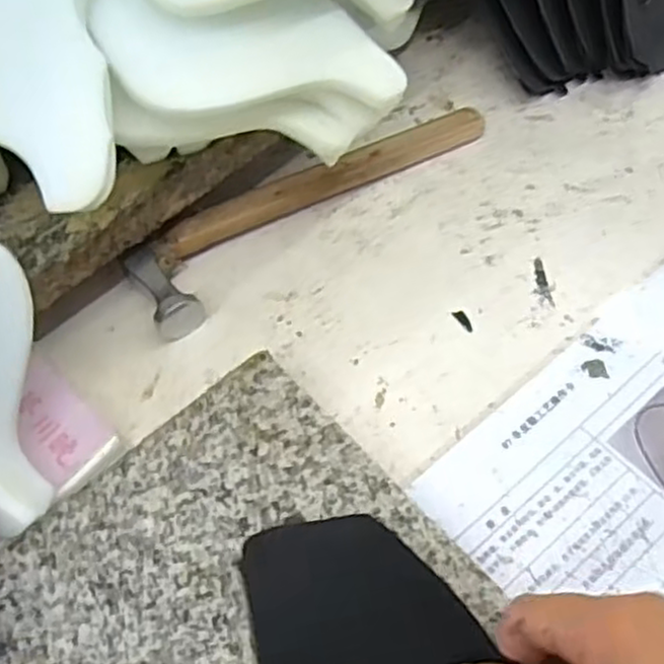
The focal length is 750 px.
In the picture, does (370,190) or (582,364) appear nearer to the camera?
(582,364)

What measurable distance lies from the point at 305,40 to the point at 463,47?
7.26 inches

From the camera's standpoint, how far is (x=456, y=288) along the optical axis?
0.429 metres

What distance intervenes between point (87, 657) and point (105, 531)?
54 millimetres

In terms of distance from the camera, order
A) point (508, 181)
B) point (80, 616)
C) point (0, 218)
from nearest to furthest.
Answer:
point (80, 616), point (0, 218), point (508, 181)

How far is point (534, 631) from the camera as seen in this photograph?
0.267 metres

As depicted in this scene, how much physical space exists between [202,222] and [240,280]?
0.041 metres

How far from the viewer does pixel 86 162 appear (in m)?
0.329

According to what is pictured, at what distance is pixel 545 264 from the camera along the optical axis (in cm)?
43.4

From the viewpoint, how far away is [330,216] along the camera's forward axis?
46.5 cm

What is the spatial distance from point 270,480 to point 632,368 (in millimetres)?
195

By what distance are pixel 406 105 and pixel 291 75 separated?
5.79 inches

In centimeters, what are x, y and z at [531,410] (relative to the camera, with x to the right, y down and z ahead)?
(10.2, 4.0, 38.7)

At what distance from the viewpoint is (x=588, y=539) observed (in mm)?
351

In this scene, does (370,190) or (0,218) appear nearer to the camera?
(0,218)

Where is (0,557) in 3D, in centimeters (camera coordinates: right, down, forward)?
(-15.4, 10.4, 34.4)

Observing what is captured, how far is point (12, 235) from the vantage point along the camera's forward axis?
40.6 centimetres

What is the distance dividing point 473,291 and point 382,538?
0.527ft

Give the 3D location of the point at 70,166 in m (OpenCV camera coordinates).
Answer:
(-0.114, -0.072, 0.327)

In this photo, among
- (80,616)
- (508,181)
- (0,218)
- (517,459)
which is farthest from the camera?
(508,181)

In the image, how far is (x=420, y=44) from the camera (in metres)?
0.538

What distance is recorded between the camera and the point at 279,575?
32.4 centimetres

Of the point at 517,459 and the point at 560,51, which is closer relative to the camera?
the point at 517,459
